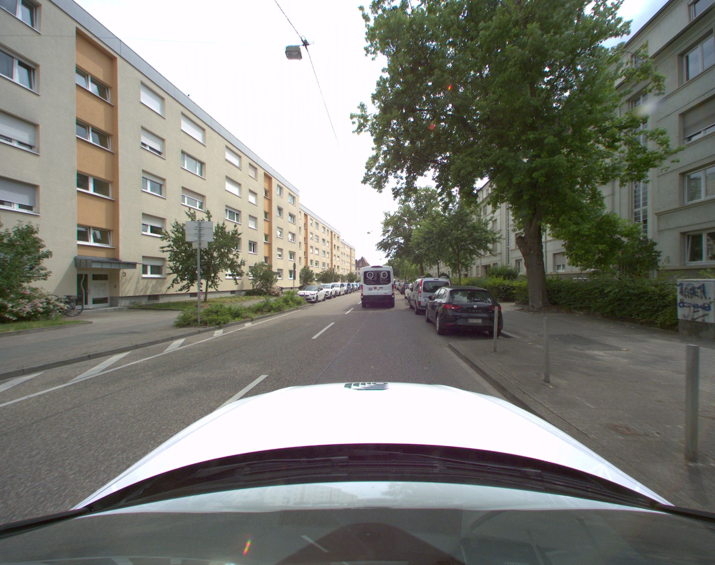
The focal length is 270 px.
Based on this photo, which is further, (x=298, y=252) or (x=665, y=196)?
(x=298, y=252)

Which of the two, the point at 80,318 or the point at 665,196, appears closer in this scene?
the point at 80,318

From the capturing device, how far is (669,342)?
5.97 meters

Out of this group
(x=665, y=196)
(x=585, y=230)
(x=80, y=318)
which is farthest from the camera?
(x=665, y=196)

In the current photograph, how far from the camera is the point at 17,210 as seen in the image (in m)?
11.8

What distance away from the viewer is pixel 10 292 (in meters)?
9.78

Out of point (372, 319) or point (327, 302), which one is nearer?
point (372, 319)

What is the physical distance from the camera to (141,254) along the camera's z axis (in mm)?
17091

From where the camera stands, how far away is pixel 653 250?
41.8ft

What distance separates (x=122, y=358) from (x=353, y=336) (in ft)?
17.0

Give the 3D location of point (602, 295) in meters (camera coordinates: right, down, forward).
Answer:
(8.35, 0.50, 9.29)

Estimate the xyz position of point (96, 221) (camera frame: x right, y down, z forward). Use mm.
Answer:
(-14806, -3246, 14880)

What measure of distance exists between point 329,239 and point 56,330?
6042cm

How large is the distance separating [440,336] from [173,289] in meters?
20.0

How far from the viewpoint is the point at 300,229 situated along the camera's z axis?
49.8m

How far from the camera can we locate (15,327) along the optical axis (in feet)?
28.3

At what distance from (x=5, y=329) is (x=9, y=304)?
201 centimetres

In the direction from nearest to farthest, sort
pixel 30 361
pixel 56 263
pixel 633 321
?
pixel 30 361, pixel 633 321, pixel 56 263

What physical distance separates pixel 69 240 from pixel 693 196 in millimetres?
31556

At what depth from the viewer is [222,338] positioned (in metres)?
7.80

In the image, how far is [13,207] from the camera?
11.6m

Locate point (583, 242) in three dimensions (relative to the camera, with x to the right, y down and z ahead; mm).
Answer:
(8646, -1492, 10490)

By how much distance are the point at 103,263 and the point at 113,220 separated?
3.34 meters
